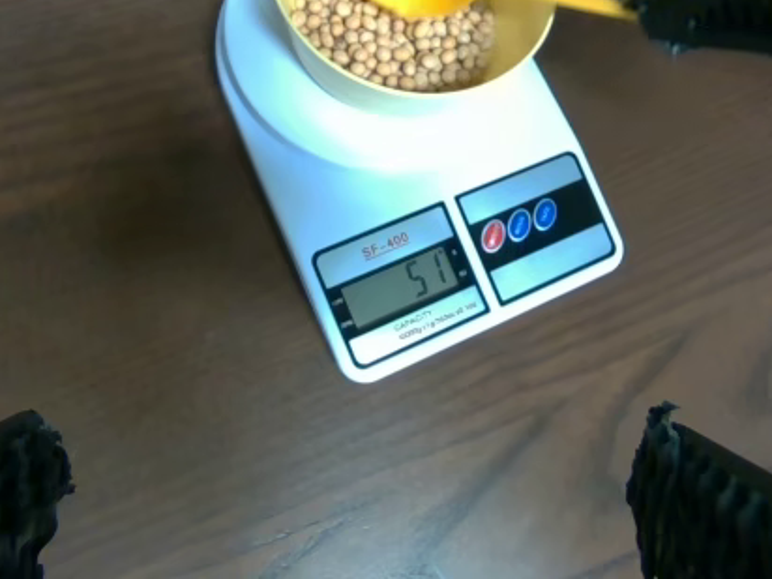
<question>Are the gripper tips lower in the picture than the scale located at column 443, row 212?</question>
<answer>yes</answer>
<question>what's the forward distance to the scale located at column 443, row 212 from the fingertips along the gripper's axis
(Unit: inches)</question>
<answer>7.4 inches</answer>
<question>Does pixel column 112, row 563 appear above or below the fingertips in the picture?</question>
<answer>below</answer>
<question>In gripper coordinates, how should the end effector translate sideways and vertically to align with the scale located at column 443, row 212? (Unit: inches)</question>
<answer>right 1.6 inches, then down 1.5 inches</answer>
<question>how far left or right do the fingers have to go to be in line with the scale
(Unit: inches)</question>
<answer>right 1.6 inches</answer>
